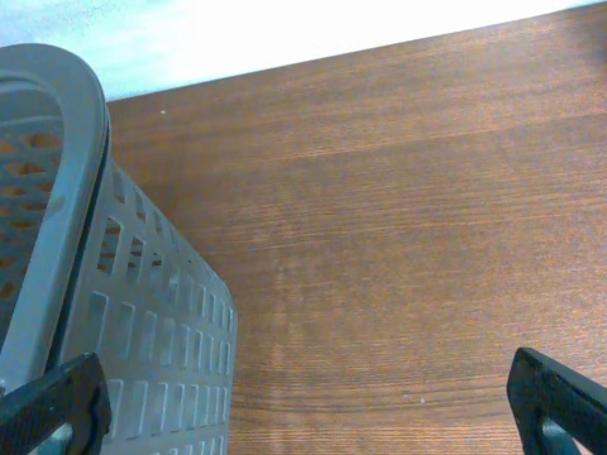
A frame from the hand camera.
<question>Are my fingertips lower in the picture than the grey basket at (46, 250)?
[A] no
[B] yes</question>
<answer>[B] yes</answer>
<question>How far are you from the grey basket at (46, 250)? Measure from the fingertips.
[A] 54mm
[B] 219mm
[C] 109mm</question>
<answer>[C] 109mm</answer>
